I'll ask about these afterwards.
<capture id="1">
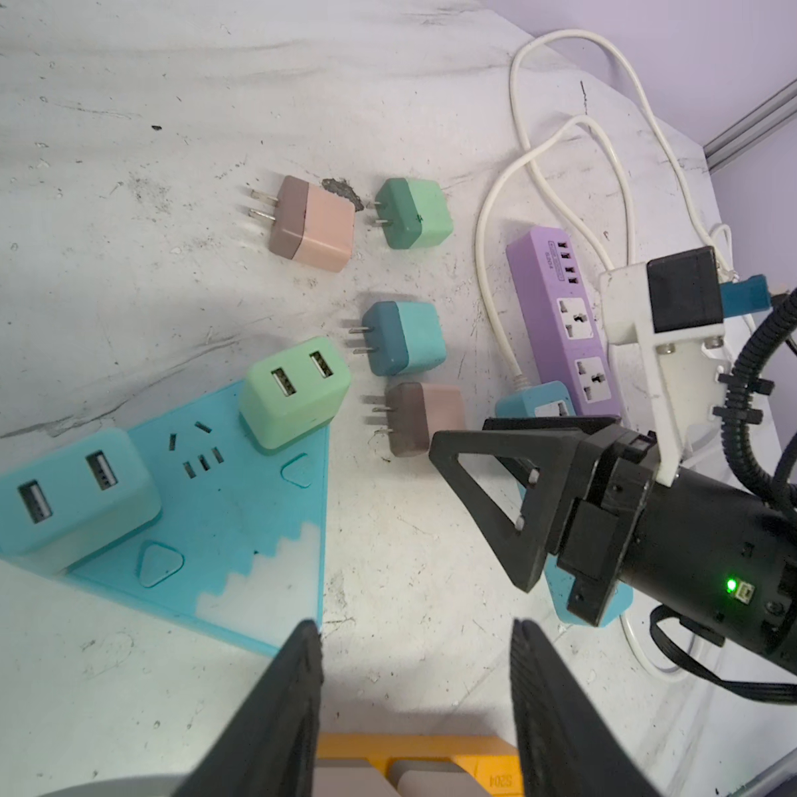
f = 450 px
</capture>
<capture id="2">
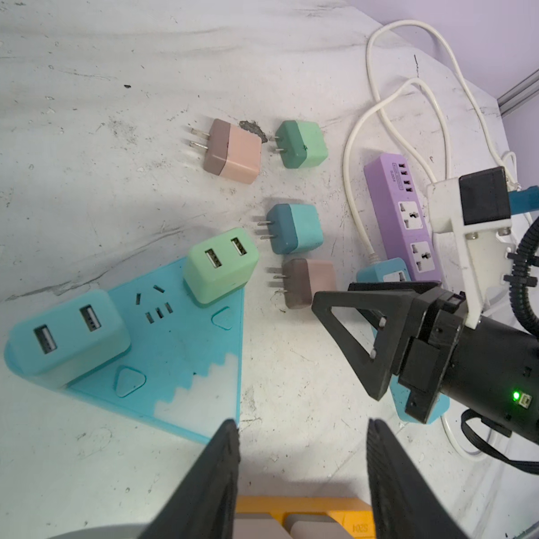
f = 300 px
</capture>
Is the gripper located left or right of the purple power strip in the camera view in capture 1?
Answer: left
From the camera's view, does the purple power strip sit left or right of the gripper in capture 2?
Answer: right
